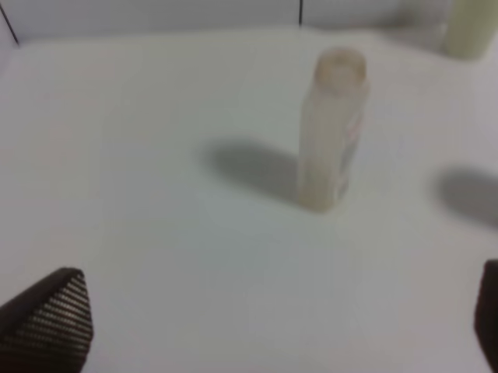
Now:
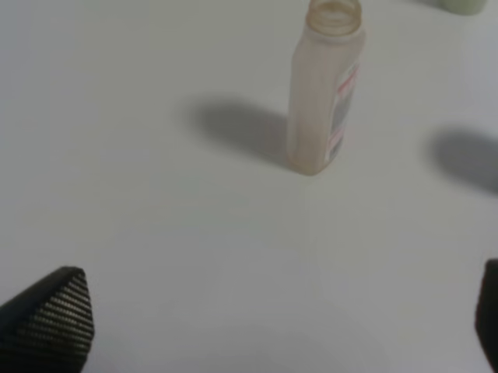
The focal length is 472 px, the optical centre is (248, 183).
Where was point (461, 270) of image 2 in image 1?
[464, 307]
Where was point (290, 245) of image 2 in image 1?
[300, 280]
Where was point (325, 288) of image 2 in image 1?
[334, 323]
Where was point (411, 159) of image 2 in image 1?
[416, 199]
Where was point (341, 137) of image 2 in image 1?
[348, 177]
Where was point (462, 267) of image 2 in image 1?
[465, 305]
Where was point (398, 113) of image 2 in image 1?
[404, 154]
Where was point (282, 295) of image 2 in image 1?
[292, 329]
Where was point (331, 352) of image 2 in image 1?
out of view
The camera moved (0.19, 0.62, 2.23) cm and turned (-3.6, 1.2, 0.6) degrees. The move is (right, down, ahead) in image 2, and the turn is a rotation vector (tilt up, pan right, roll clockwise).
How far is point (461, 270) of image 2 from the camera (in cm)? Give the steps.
Same point in image 1: (464, 307)
Lens distortion: small
Corrected for the turn = (464, 307) rotated by (3.6, -1.2, -0.6) degrees = (450, 273)
Shift in x = 450 − 461 = -11 px
Pixels from centre = 450 − 248 = 202 px
Depth = (focal length × move right − pixels from centre × move ahead) / shift = (472 × 0.19 − 202 × 2.23) / (-11) = (89.68 − 450.46) / (-11) = -360.78 / (-11) = 32.8 cm
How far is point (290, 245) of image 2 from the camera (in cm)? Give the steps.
Same point in image 1: (300, 280)
Lens distortion: small
Corrected for the turn = (300, 280) rotated by (3.6, -1.2, -0.6) degrees = (290, 249)
Shift in y = 249 − 245 = 4 px, too small to triangulate
Depth ≈ 35.0 cm
